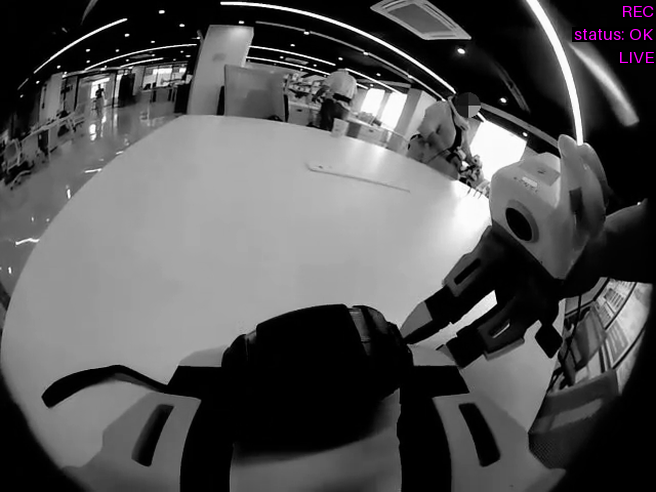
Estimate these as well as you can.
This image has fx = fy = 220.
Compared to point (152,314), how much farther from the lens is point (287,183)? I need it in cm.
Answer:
23.5cm.
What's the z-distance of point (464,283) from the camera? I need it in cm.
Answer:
13.4cm.
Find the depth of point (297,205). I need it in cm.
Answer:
31.5cm.
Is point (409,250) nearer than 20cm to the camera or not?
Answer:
No.
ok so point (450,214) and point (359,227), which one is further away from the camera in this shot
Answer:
Point (450,214).
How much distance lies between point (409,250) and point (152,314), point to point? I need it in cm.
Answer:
33.2cm.
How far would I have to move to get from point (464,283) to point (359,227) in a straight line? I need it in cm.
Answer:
20.4cm.
